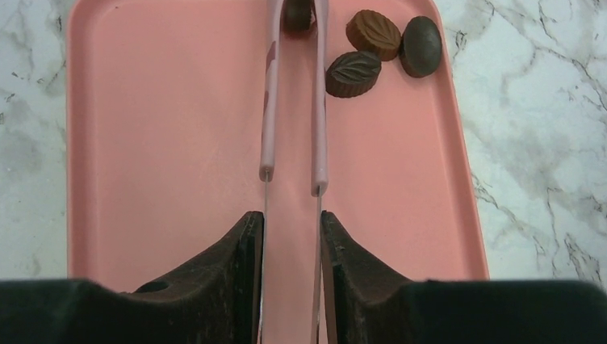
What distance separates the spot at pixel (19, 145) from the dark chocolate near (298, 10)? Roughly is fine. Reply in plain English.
approx 169 mm
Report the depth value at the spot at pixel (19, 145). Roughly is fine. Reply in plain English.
Somewhere near 189 mm.
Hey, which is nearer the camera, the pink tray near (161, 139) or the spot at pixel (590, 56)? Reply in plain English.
That would be the pink tray near (161, 139).
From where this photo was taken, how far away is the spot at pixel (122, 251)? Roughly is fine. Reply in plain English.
Roughly 184 mm from the viewpoint.
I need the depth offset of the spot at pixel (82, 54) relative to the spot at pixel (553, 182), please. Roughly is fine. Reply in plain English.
Something like -31 mm.
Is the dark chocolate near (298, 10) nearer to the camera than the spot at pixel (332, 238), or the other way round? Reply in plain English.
That would be the spot at pixel (332, 238).
